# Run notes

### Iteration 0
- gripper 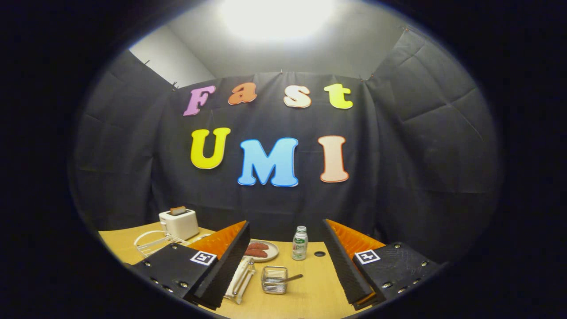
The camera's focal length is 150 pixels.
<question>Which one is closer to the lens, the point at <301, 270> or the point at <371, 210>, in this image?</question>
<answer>the point at <301, 270></answer>
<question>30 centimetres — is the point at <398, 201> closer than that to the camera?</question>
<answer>no</answer>
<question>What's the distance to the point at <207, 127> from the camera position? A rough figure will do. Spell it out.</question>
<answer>eighty-five centimetres</answer>

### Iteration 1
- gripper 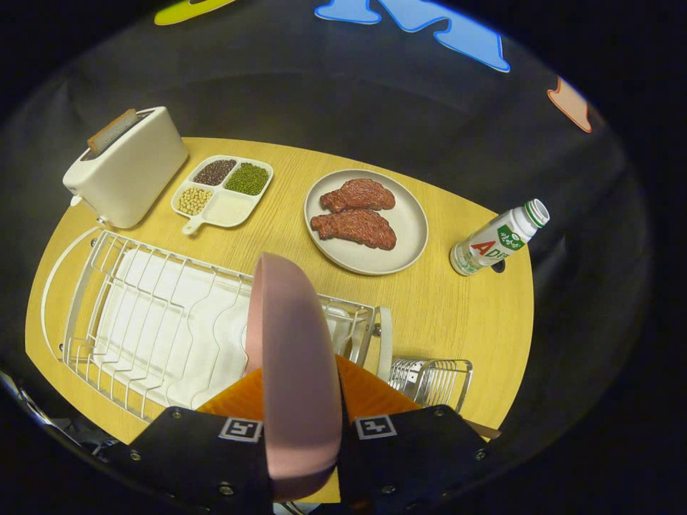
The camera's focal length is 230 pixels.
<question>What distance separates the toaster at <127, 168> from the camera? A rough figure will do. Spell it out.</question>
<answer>twenty-two centimetres</answer>
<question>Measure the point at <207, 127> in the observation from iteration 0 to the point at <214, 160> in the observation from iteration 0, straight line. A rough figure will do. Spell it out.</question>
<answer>twenty-eight centimetres</answer>

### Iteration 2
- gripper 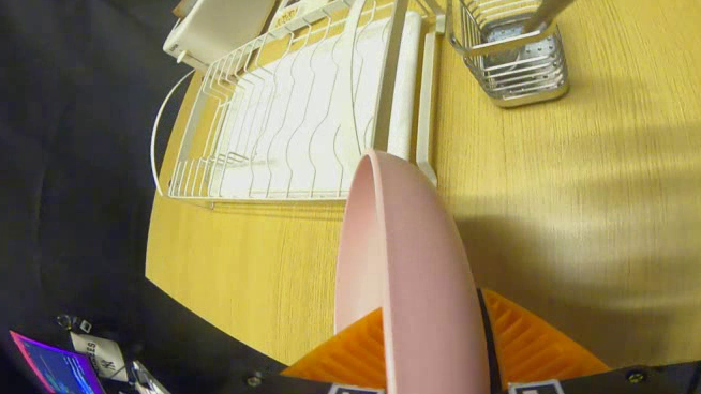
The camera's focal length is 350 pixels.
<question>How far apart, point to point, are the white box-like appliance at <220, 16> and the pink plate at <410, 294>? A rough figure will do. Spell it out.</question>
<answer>sixty-seven centimetres</answer>
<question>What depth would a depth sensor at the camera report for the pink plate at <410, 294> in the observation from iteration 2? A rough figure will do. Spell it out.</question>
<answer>nine centimetres</answer>
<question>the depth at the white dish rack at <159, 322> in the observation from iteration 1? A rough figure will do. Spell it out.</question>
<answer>twenty-four centimetres</answer>
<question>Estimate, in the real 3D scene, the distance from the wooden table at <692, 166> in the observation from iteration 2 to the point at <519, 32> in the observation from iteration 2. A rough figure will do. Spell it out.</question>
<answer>twenty centimetres</answer>
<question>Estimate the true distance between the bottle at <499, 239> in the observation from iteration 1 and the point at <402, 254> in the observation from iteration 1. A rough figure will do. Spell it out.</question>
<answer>fifteen centimetres</answer>
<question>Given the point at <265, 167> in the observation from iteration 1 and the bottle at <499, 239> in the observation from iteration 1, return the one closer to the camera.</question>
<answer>the bottle at <499, 239> in the observation from iteration 1</answer>
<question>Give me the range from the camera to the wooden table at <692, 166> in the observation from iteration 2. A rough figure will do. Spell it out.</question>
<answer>fifteen centimetres</answer>
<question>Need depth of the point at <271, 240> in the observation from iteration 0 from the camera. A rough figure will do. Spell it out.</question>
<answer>seventy-three centimetres</answer>
